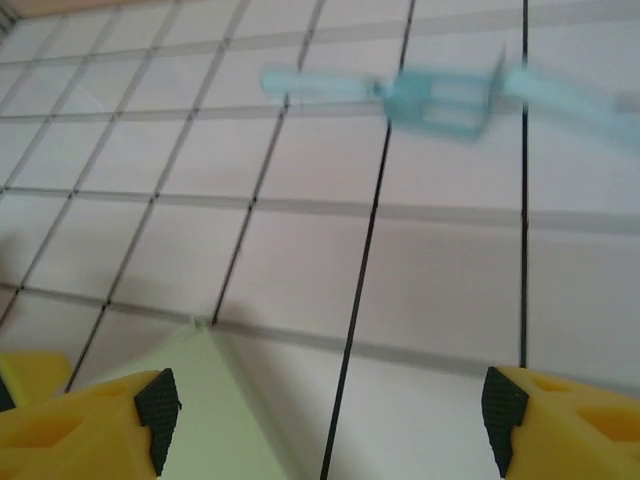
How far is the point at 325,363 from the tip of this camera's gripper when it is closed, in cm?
15.9

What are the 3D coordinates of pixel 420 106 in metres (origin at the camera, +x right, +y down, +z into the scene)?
(0.081, -0.110, 0.315)

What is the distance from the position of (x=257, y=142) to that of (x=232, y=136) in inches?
1.14

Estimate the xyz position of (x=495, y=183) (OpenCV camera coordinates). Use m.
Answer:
(0.122, -0.042, 0.273)

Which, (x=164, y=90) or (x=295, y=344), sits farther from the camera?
(x=164, y=90)

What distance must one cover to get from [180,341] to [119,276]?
8.8 cm

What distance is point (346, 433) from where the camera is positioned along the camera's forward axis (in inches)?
8.88

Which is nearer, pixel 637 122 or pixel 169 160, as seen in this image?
pixel 637 122

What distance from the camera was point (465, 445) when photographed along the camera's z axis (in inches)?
8.19

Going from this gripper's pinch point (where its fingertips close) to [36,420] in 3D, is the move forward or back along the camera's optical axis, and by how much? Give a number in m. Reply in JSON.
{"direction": "back", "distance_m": 0.024}

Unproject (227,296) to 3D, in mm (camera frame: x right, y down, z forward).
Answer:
(-67, 38, 287)

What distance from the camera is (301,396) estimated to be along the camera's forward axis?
24.1 centimetres

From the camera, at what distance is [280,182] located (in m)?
0.323

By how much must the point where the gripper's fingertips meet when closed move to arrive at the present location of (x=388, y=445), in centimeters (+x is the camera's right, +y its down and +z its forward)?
(3.6, 7.7, 12.4)

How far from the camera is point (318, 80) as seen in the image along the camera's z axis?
33.8 centimetres

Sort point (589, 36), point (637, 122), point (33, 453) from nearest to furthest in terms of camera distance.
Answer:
1. point (33, 453)
2. point (637, 122)
3. point (589, 36)

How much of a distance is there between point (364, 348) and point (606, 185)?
0.616 feet

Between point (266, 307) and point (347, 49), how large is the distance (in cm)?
26.0

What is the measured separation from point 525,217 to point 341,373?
0.511 feet

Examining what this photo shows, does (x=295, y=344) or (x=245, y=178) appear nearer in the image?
(x=295, y=344)

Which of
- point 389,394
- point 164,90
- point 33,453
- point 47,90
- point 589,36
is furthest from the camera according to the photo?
point 47,90

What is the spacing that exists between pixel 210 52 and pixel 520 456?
1.530 feet

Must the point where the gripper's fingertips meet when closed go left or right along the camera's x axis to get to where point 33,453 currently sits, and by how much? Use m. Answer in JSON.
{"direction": "left", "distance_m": 0.045}

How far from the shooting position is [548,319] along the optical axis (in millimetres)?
226

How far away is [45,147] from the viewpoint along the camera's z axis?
0.432m

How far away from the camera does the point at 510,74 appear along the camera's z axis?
0.896ft

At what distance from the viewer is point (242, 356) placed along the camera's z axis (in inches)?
10.36
